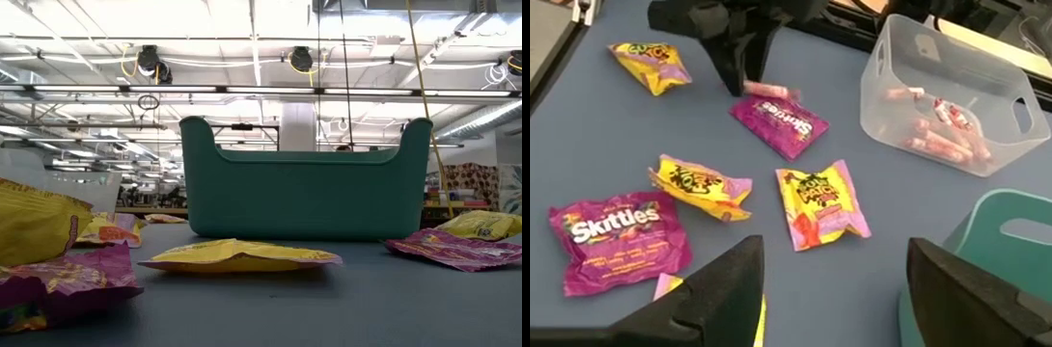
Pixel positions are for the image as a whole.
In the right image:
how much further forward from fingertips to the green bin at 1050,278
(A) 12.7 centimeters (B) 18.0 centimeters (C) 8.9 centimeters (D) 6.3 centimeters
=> (B) 18.0 centimeters
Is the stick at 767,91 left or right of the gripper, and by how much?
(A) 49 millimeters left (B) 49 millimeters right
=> (A) 49 millimeters left
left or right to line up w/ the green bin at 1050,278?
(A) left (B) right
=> (B) right
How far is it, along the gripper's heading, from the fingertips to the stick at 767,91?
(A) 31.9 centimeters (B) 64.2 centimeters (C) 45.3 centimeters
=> (A) 31.9 centimeters
